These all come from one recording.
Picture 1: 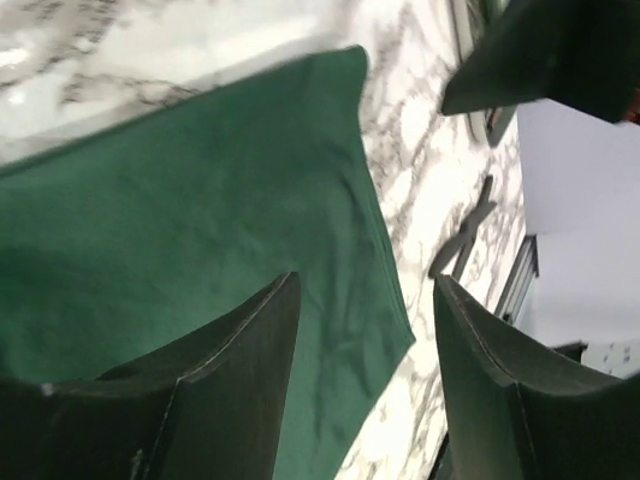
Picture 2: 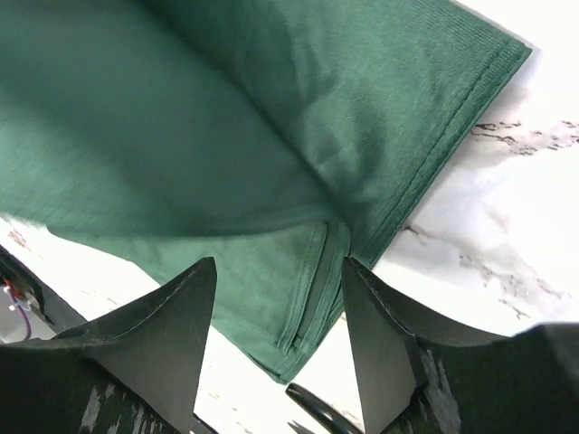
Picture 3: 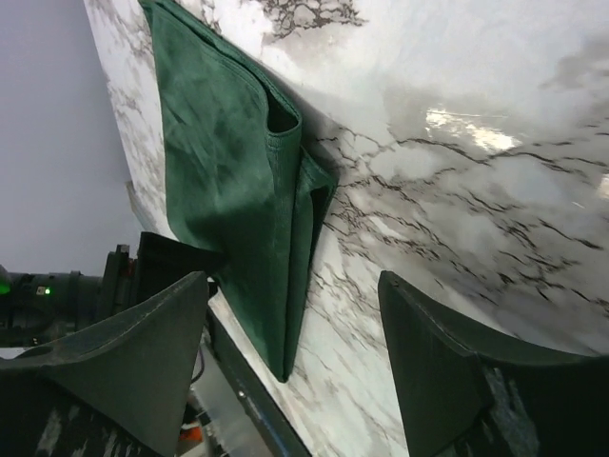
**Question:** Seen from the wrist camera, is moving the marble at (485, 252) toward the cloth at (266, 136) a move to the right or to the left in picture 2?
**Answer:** left

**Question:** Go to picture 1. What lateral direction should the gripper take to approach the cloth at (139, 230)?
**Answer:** left

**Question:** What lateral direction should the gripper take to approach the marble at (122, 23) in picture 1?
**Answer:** left

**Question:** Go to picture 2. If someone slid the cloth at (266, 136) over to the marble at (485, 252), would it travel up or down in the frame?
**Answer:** down

